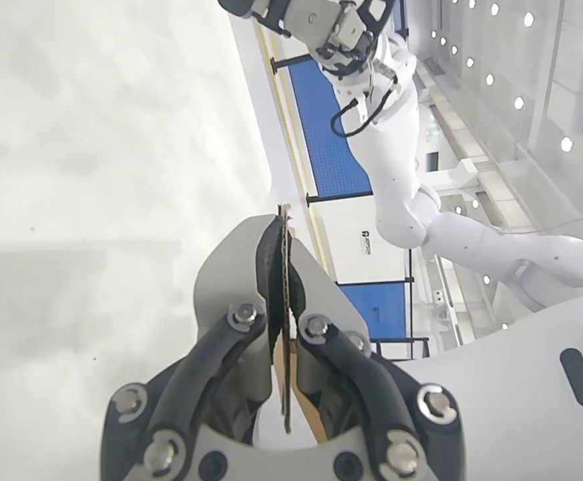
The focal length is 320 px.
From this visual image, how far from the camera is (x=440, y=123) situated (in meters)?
6.237

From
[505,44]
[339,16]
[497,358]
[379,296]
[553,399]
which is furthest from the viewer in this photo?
[505,44]

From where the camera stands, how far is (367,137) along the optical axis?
0.442 meters

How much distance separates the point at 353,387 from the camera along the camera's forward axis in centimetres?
7.3

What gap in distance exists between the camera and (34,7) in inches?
8.57

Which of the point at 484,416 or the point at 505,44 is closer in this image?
the point at 484,416

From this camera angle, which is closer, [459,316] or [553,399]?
[553,399]

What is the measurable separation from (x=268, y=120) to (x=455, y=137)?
191.52 inches

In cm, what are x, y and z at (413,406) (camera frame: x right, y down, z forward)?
(2.7, 3.7, 6.9)

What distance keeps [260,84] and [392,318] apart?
323.6 centimetres

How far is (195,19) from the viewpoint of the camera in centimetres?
45.8

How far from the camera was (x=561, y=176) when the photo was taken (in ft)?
15.030

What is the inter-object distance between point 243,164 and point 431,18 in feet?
24.938

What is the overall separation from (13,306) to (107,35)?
0.256m

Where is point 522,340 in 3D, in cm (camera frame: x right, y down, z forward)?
(31.0, 13.3, 41.5)

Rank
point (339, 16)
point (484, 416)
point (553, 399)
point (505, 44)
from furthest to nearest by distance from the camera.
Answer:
point (505, 44) → point (484, 416) → point (553, 399) → point (339, 16)

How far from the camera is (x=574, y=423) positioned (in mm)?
315

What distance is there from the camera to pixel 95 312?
25.8 centimetres

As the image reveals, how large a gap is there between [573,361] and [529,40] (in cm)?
616.9

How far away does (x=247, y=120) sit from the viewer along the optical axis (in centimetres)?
63.8

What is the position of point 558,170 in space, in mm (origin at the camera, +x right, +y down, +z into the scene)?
(3987, -1050, 4623)

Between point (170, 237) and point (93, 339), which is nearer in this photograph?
point (93, 339)

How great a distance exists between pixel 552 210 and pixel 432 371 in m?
5.549
